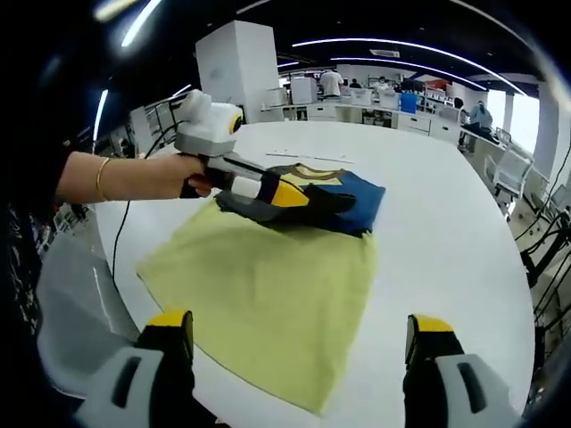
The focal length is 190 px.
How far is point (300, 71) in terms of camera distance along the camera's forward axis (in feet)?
14.690

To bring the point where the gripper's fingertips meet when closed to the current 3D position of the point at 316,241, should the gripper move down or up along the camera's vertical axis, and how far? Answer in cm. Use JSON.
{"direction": "up", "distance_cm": 3.6}

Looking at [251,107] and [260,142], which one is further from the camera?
[251,107]

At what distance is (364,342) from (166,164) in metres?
0.291

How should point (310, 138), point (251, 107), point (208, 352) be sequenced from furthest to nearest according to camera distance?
point (251, 107) > point (310, 138) > point (208, 352)

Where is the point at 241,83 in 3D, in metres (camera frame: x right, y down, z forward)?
(-0.801, -2.133, 2.086)

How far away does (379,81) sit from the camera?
4094mm

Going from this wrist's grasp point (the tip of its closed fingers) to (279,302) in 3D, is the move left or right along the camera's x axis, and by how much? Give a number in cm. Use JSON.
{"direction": "left", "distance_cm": 2.9}

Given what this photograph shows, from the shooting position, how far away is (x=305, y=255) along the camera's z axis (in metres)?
0.253

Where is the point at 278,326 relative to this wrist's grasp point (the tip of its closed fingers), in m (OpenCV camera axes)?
(-0.029, 0.050, 0.052)

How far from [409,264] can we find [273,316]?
0.612 ft

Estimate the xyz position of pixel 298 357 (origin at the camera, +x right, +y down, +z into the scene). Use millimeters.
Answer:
(3, 127, 153)

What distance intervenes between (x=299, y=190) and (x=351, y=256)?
0.110m

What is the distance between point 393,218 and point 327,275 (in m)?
0.163

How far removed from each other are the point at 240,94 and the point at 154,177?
9.498ft

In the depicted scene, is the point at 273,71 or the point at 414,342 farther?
the point at 273,71

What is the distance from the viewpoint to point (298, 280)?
224 millimetres

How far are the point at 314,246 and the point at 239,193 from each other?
0.128 m

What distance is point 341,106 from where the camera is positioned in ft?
6.880

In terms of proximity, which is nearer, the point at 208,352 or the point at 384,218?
the point at 208,352

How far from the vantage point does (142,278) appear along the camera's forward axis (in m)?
0.239

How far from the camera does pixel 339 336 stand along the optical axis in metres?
0.164

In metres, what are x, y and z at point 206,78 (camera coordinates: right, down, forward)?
(-1.517, -2.553, 2.165)

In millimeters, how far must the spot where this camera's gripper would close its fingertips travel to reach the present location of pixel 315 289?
87

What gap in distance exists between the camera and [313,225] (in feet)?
0.972

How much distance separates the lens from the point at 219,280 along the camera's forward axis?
233 mm

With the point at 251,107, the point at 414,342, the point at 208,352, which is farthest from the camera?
the point at 251,107
